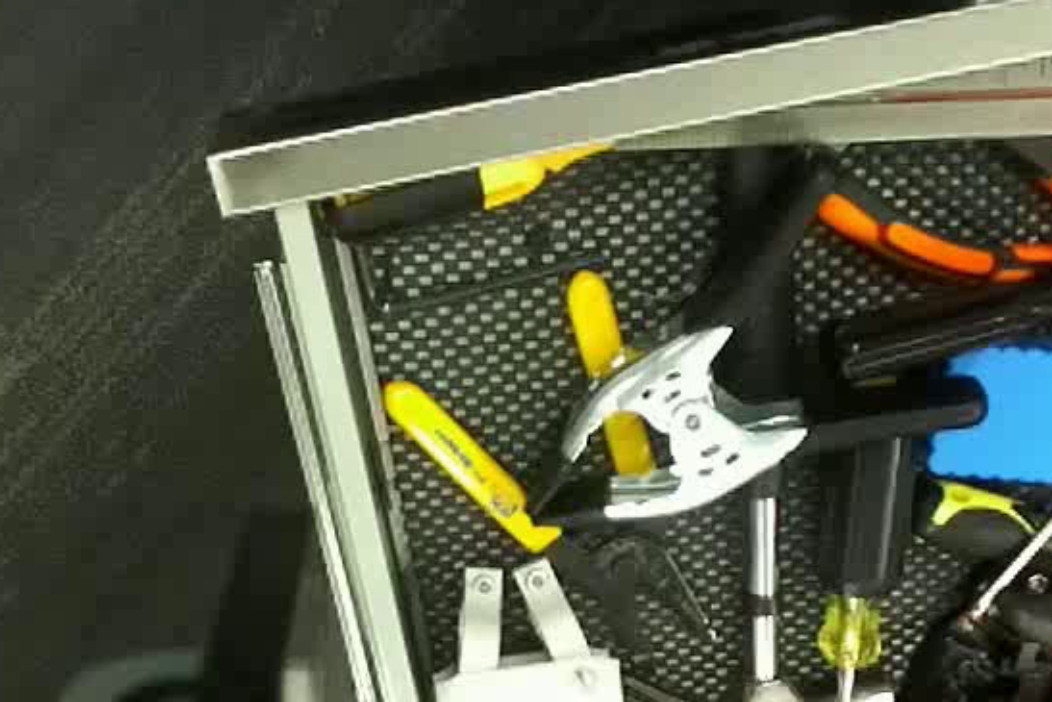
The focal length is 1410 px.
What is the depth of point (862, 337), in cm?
48.8
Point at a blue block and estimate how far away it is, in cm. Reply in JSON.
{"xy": [1047, 437], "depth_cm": 49.7}
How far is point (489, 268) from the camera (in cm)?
48.1
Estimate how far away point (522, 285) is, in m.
0.484
